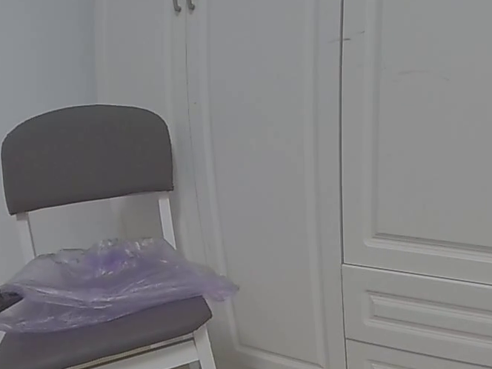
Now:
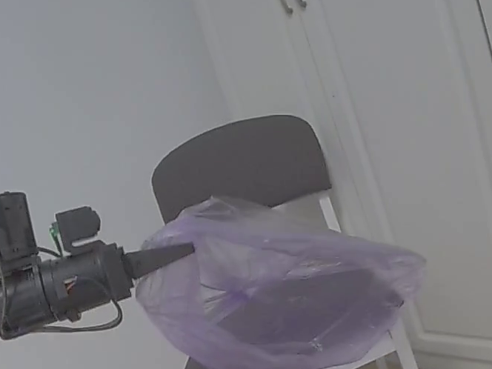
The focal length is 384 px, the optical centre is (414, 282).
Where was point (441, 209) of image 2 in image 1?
[269, 233]
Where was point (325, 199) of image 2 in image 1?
[165, 200]
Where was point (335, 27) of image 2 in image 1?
[213, 39]
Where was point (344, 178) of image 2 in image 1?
[187, 184]
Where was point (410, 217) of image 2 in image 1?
[241, 234]
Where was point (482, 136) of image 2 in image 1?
[317, 177]
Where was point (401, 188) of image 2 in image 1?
[238, 206]
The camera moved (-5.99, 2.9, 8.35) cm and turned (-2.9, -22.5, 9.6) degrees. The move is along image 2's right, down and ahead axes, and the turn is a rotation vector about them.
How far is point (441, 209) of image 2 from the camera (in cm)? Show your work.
Same point in image 1: (269, 233)
Lens distortion: too large to triangulate
Depth by eye ≈ 80.4 cm
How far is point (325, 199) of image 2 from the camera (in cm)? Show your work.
Same point in image 1: (165, 200)
Lens distortion: too large to triangulate
Depth by eye ≈ 88.4 cm
